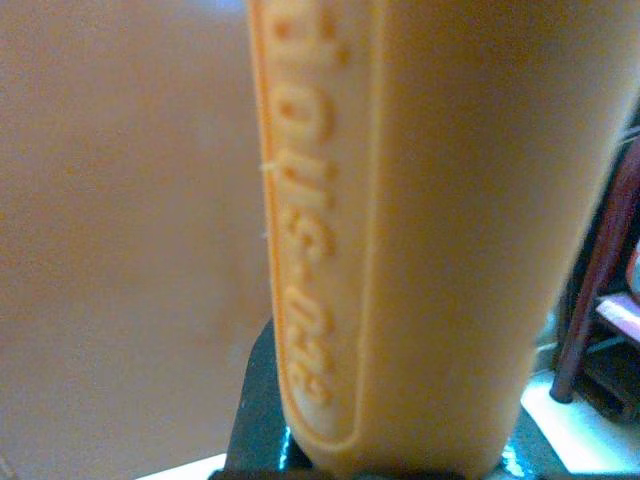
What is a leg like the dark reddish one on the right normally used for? It is normally used to hold up a piece of furniture.
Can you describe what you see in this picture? A pale orange object with raised lettering fills much of the view, with a brown surface on the left and a dark reddish leg on the right.
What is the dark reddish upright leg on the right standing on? A pale floor
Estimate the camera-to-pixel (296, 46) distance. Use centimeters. 4.8
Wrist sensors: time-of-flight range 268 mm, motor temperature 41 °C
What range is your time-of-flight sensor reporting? 268 mm
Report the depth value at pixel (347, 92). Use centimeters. 4.7
